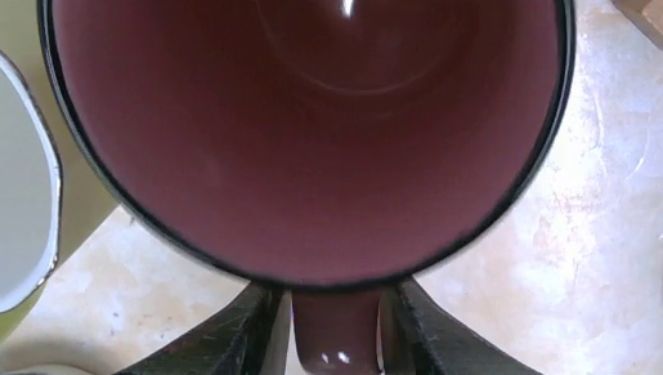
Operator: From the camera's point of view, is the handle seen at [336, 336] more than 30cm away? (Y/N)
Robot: N
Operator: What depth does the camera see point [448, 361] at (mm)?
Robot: 80
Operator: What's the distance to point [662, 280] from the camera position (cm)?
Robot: 22.3
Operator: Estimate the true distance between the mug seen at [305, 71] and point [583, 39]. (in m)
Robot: 0.099
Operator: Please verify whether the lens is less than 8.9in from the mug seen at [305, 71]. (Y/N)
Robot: Y
